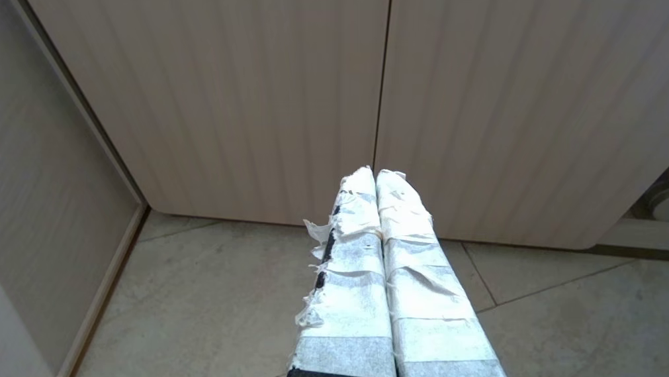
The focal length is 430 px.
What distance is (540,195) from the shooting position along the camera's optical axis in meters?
0.682

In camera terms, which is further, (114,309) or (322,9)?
(114,309)

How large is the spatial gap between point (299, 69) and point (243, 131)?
0.148 meters

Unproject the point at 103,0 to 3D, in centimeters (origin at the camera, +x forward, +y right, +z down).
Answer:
(49.6, -25.8, -20.9)

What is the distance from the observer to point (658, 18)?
0.441 metres

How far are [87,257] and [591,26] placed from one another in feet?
2.577

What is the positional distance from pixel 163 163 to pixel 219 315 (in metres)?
0.281

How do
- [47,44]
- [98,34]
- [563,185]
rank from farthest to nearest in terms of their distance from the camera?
[563,185]
[47,44]
[98,34]

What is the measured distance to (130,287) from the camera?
79.5 cm

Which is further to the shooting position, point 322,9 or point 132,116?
point 132,116

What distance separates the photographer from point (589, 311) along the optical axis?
764mm

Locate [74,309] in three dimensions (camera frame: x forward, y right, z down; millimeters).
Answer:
(696, -423, 197)

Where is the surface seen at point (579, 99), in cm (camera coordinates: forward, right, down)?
(52.9, 29.8, -10.8)

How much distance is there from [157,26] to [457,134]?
40.1 centimetres

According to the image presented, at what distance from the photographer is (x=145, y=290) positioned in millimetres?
792

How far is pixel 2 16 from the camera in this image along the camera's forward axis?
0.532 m

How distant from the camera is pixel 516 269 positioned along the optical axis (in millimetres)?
823

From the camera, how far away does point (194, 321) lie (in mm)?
754

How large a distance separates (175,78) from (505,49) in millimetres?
406

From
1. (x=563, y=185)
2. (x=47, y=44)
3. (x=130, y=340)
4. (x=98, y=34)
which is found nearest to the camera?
(x=98, y=34)

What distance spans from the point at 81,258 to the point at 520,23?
719mm

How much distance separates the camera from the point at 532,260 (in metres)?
0.836

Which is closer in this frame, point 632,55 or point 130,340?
point 632,55
